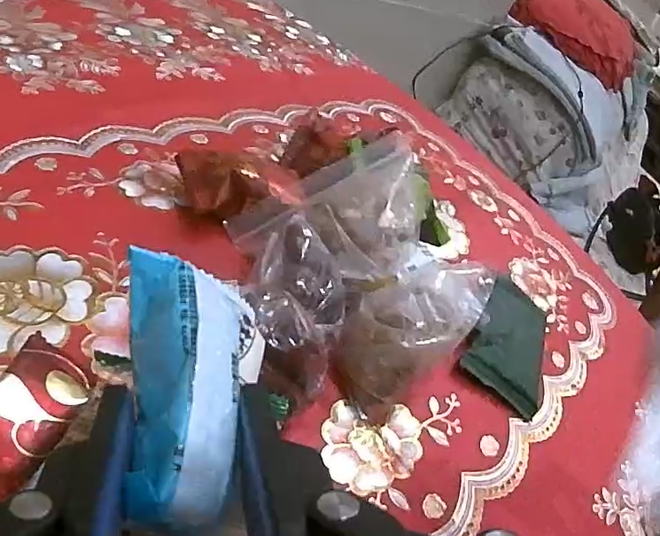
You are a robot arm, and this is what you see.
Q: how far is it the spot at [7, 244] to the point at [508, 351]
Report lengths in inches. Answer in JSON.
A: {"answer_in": 9.9}
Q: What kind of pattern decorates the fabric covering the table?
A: It has a pattern of pale and gold flowers with scalloped borders.
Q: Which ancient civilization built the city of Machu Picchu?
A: Machu Picchu was built by the Inca in the fifteenth century.
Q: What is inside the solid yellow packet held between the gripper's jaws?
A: The held packet is blue and white, not yellow, and its contents can't be seen.
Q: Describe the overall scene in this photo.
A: A gripper with dark jaws holds a packet above a table spread with decorated fabric. Clear plastic bags and several other small packets lie in a loose pile on the table. In the background, a bag and some fabric items sit beyond the table's edge.
